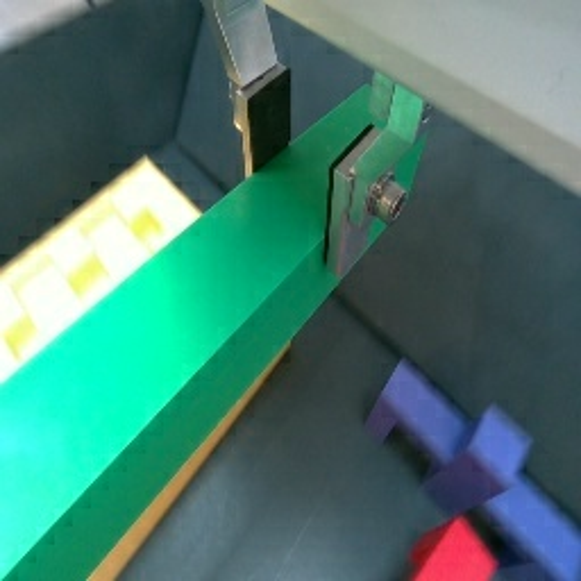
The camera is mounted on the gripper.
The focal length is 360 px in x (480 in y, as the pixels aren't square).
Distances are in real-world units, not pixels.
Can you measure point (139, 296) to point (57, 51)? Tell me briefly.
Answer: 35.9 centimetres
Please estimate how far point (480, 160) lies from point (504, 219). Tell me briefly.
Answer: 4.6 centimetres or so.
Depth estimate for point (57, 51), please. Answer in a sentence.
Answer: It's 36.6 centimetres away.
Point (480, 160) is how far from the camera? Answer in a sentence.
Answer: Its depth is about 32.2 centimetres.
Camera-wise, point (557, 371) or point (139, 296), which is closer? Tell me briefly.
Answer: Closer: point (139, 296)
